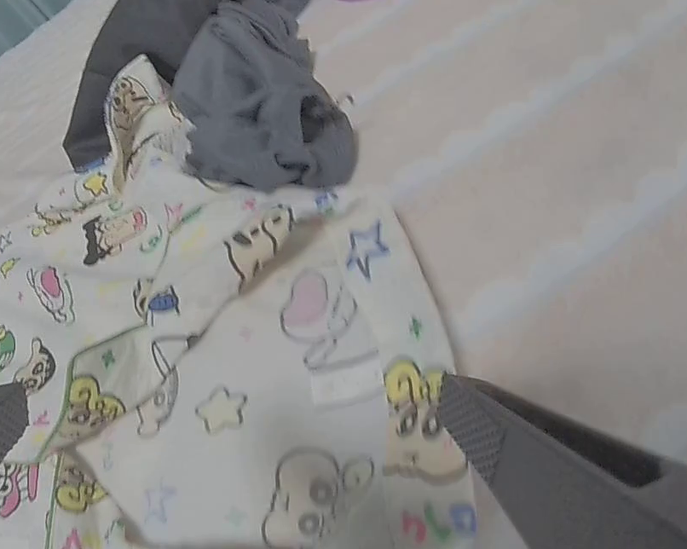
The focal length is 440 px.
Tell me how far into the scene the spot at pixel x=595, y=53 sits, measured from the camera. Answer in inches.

8.5 inches

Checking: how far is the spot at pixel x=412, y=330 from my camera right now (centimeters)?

18.0 centimeters

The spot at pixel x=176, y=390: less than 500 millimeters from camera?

yes

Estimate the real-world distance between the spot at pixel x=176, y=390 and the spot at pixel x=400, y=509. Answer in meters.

0.117 meters

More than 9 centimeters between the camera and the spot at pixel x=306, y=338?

yes

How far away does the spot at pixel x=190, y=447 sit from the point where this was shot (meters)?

0.192 meters

